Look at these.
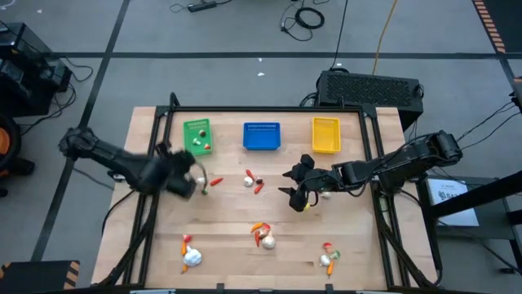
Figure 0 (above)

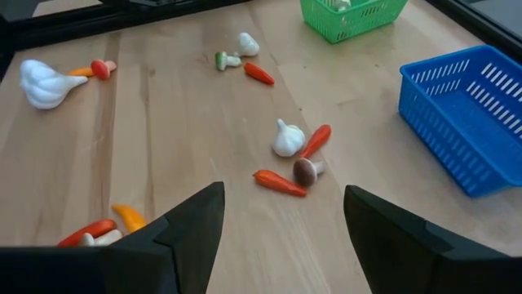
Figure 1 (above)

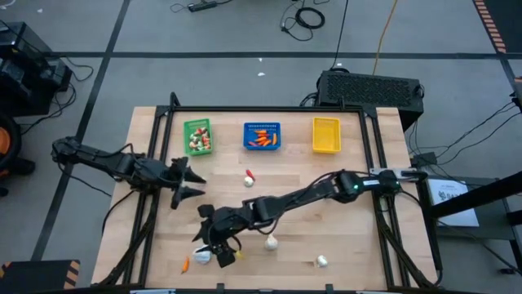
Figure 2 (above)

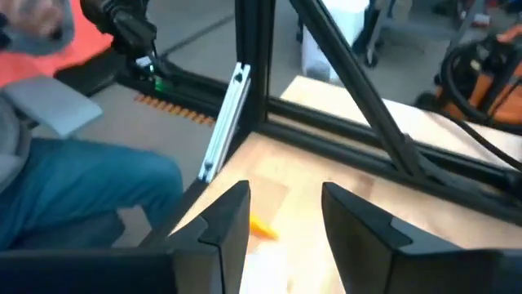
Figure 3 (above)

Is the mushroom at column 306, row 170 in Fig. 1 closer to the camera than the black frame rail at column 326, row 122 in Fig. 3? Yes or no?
Yes.
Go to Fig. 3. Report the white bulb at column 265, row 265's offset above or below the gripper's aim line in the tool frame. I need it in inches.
Down 5.1 in.
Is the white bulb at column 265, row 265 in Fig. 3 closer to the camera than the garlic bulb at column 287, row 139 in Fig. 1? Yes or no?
Yes.
